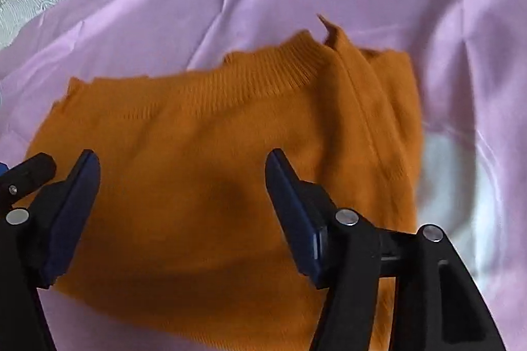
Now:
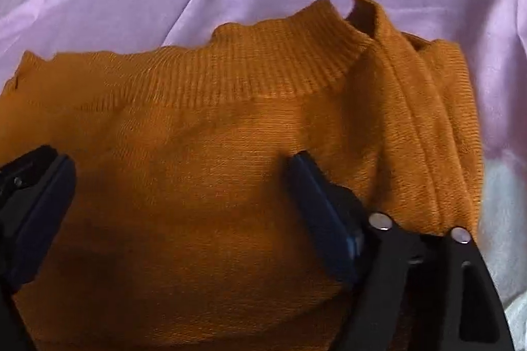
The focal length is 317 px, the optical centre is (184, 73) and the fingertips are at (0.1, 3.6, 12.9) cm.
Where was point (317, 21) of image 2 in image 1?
[298, 45]
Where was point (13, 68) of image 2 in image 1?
[60, 92]
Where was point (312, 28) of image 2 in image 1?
[295, 48]
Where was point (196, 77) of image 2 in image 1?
[213, 87]
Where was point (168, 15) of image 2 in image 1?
[189, 44]
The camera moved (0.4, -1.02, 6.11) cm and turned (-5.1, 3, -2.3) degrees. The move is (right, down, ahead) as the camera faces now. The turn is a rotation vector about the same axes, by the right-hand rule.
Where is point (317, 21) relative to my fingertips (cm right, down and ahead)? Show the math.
Same point in image 1: (298, 45)
Lens distortion: small
With the camera's turn undone = (298, 45) rotated by (5.1, -3, 2.3) degrees = (282, 21)
Shift in x = 282 − 317 = -35 px
Pixels from centre = 282 − 184 = 98 px
Depth = (focal length × move right − pixels from centre × move ahead) ÷ shift = (317 × 0.4 − 98 × 6.11) ÷ (-35) = (126.8 − 598.78) ÷ (-35) = -471.98 ÷ (-35) = 13.5 cm
Right of the camera ≈ 6.1 cm
Down from the camera ≈ -2.4 cm
From the fingertips = (right, down, depth) − fingertips = (6.1, -2.4, 13.5) − (0.1, 3.6, 12.9) = (6.0, -6.0, 0.6) cm
Would the fingertips close on that exact spot? no
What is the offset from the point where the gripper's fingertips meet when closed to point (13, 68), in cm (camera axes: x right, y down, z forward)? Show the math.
Same point in image 1: (60, 92)
Lens distortion: too large to triangulate
Estimated depth ≈ 31.3 cm
Right of the camera ≈ -18.9 cm
Down from the camera ≈ -0.5 cm
From the fingertips = (right, down, depth) − fingertips = (-18.9, -0.5, 31.3) − (0.1, 3.6, 12.9) = (-19.0, -4.1, 18.4) cm
Would the fingertips close on that exact spot? no
